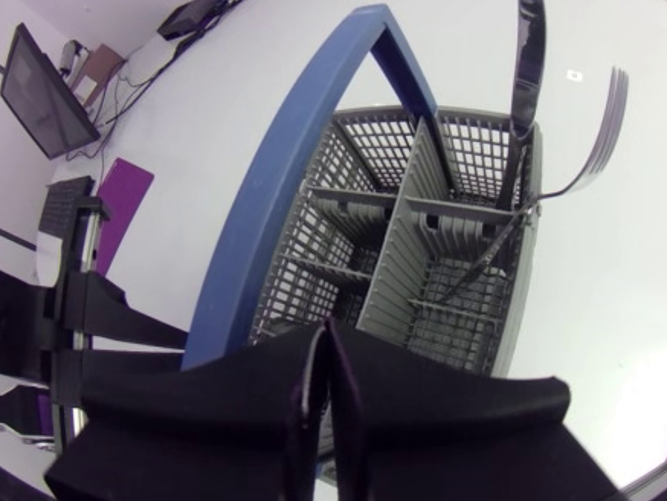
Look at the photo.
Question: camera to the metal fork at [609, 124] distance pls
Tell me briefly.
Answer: Looks like 9.7cm.

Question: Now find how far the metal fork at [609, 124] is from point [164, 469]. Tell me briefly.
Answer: They're about 16.1cm apart.

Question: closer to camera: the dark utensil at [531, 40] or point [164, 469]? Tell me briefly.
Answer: Point [164, 469] is closest.

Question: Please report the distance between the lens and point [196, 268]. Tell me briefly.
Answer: It's roughly 42.3cm from the lens.

